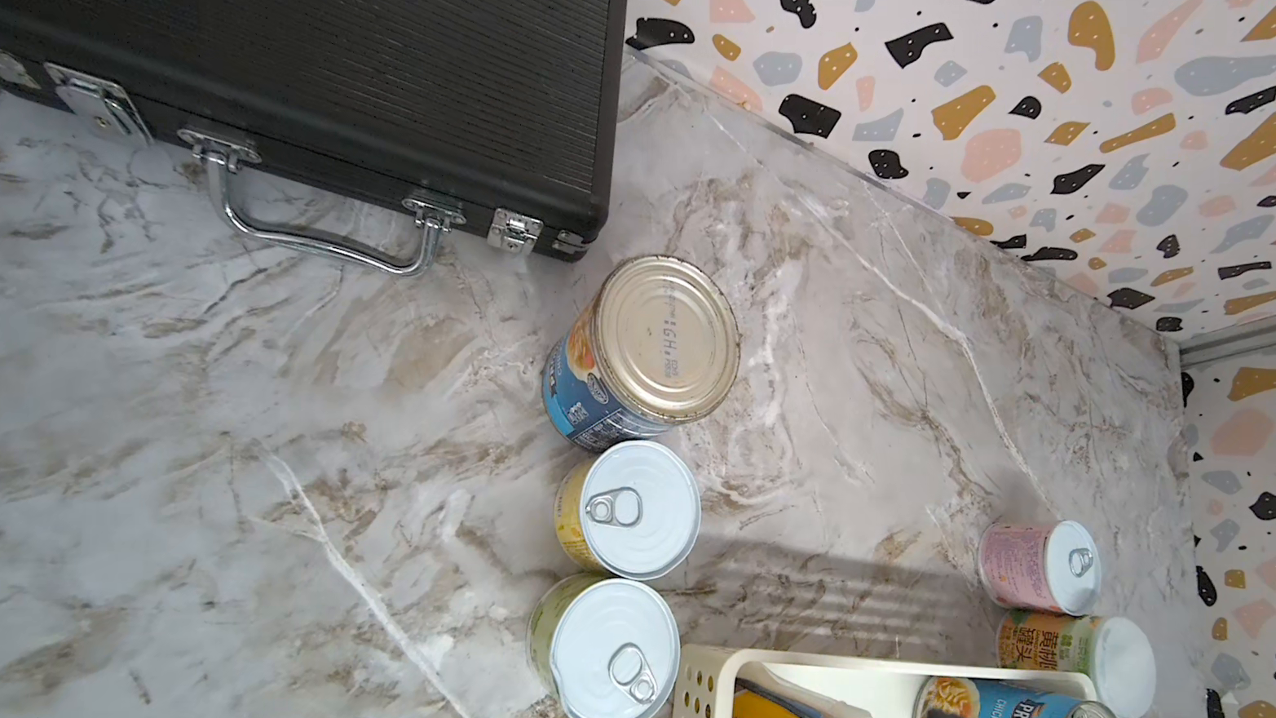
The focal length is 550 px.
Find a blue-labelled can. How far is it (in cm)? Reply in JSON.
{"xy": [642, 367], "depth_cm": 27.4}
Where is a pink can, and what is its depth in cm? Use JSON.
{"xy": [1038, 565], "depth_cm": 45.9}
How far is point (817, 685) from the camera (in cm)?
41.3
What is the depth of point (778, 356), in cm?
44.9
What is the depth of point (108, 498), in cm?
26.8
